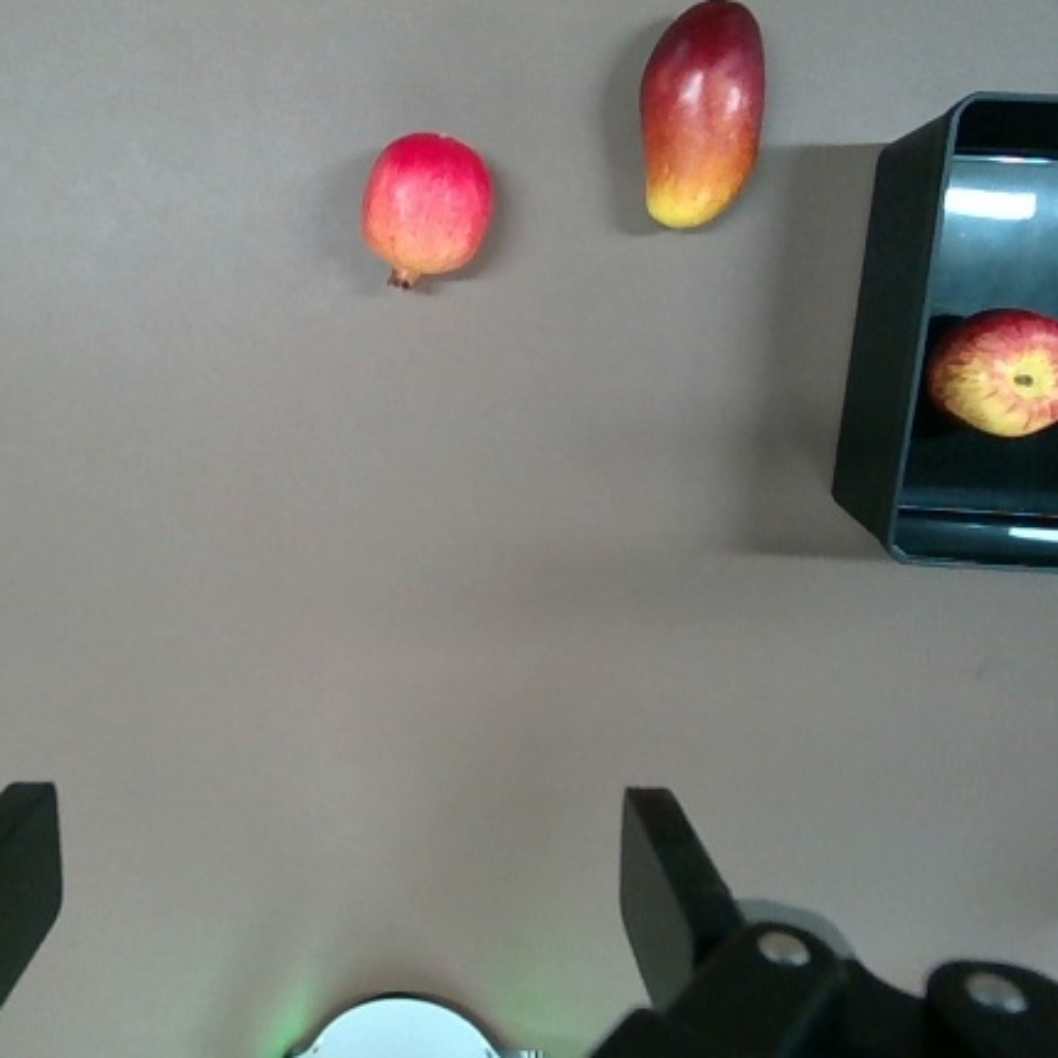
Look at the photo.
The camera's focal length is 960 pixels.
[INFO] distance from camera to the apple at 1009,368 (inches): 21
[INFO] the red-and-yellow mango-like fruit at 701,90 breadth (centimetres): 6
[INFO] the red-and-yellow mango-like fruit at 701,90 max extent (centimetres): 12
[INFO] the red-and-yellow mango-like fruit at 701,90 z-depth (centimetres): 51
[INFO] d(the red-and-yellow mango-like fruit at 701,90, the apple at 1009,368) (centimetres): 23
